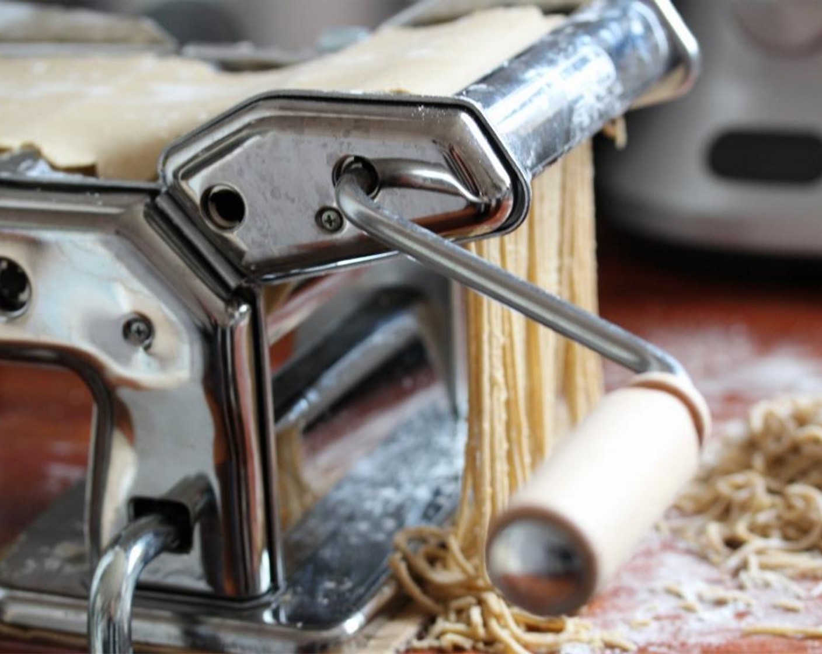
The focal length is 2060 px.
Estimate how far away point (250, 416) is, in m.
0.662
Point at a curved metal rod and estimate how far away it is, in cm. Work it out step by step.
Position in the image: (495, 281)
Edges: (335, 191), (685, 374)
Span in the image = √((685 − 335)² + (374 − 191)²) = 395 px
Physical span ≈ 10.8 cm
Distance from the camera = focal length × physical span / span in the image = 2060 × 10.8 / 395 = 56.3 cm
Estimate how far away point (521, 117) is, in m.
0.624
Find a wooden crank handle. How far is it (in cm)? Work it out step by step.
Position in the image: (598, 494)
Edges: (509, 599), (691, 386)
Span in the image = √((691 − 509)² + (599 − 386)²) = 280 px
Physical span ≈ 6.9 cm
Distance from the camera = focal length × physical span / span in the image = 2060 × 6.9 / 280 = 50.8 cm
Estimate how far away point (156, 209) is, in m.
0.633
